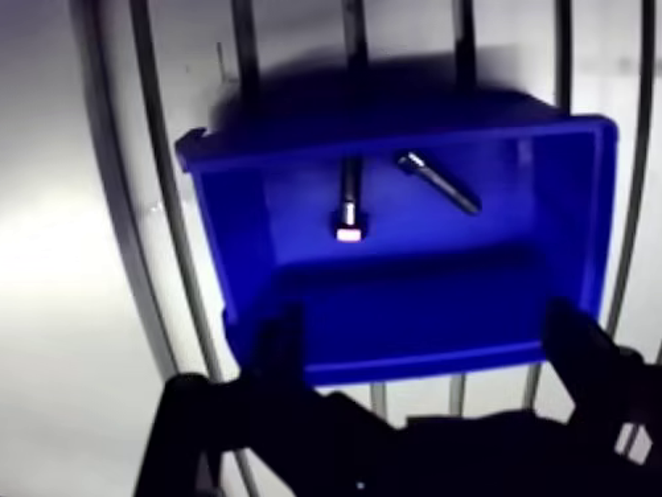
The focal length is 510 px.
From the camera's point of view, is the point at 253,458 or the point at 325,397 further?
the point at 253,458

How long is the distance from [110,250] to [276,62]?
132 mm

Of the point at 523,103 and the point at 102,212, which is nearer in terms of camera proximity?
the point at 523,103

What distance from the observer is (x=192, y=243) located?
0.263 m

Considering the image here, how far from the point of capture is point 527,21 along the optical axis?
0.679 ft

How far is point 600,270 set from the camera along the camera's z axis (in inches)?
7.12

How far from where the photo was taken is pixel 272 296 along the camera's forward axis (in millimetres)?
257

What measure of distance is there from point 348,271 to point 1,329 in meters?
0.233

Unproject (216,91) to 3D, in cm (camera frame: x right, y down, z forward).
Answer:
(-5.4, -7.4, 22.7)

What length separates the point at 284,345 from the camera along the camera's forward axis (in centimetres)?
13.7

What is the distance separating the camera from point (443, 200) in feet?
0.801

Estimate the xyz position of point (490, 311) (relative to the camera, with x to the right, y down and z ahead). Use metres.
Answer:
(0.074, 0.029, 0.225)

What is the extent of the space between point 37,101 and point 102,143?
44 mm

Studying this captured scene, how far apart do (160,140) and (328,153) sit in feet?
0.381

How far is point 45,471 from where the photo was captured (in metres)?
0.348

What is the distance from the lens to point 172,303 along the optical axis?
0.920 feet

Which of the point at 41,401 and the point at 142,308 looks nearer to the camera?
the point at 142,308
